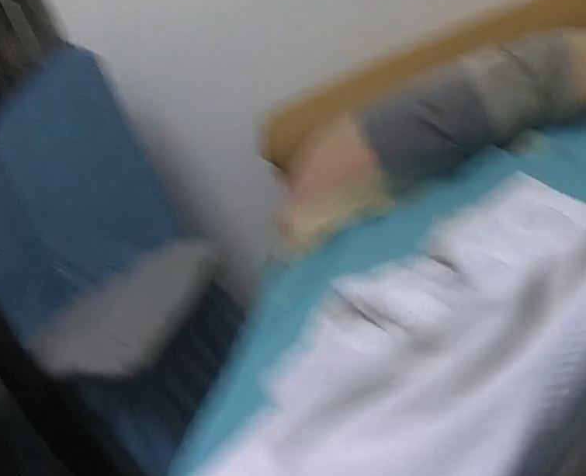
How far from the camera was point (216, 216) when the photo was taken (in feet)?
4.293

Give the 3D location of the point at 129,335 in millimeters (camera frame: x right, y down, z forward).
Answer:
(-249, 140, 842)

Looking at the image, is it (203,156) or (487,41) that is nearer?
(487,41)

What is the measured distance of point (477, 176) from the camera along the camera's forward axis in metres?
0.645

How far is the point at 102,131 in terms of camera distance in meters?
1.102

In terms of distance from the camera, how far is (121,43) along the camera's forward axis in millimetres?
1240

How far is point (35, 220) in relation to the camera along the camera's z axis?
48.70 inches

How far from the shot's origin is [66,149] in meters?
1.148

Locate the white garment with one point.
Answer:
[417,404]

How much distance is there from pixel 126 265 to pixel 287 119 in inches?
17.18

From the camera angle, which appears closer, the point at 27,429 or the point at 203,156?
the point at 27,429

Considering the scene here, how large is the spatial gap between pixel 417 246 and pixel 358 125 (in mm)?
289

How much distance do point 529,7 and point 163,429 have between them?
0.974 meters

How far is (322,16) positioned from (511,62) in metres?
0.524

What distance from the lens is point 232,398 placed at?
0.450 meters

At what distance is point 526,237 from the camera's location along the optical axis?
276 millimetres

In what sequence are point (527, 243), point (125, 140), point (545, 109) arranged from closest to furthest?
point (527, 243) < point (545, 109) < point (125, 140)

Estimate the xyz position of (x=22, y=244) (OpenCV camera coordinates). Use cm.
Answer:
(-65.0, -0.9, 128.5)
